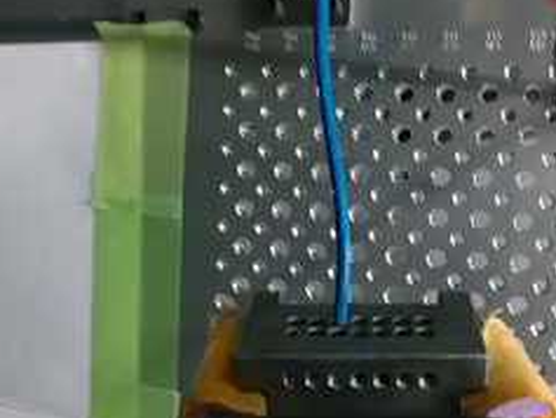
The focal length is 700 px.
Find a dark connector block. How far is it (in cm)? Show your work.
Position in the image: (317, 353)
Edges: (235, 353), (484, 353)
Size in pixels = 484 - 235 = 249 px
Actual size ≈ 4.1 cm
Distance from the camera = focal length × actual size / size in pixels = 700 × 4.1 / 249 = 11.5 cm
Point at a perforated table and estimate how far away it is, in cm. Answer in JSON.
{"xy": [505, 238], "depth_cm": 33.8}
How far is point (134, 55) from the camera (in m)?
0.37
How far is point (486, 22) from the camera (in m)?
0.33
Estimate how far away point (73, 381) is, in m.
0.39
